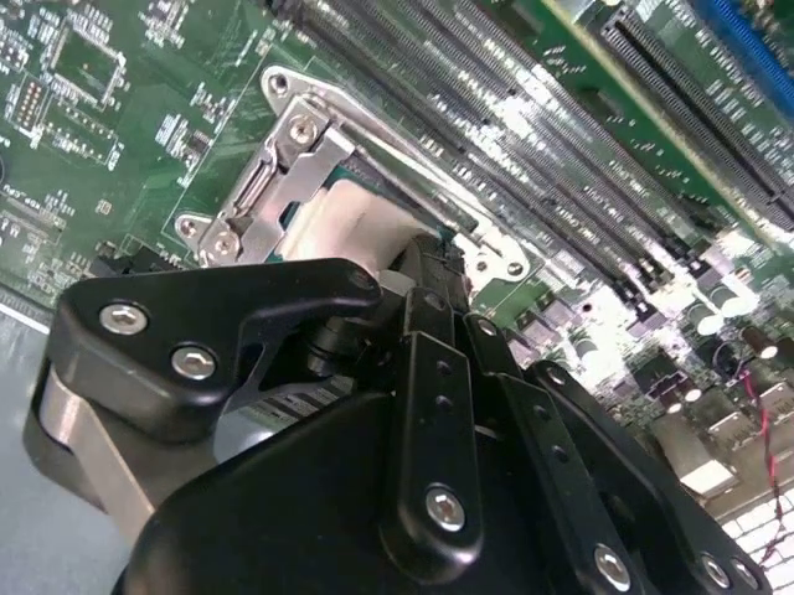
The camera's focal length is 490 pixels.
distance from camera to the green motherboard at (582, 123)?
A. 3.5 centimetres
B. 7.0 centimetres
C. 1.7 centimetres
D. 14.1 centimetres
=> D. 14.1 centimetres
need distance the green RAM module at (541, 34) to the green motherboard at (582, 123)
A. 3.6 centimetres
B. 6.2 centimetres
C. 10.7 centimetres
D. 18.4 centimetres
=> A. 3.6 centimetres
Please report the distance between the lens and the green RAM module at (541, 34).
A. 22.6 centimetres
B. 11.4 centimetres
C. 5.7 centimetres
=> B. 11.4 centimetres
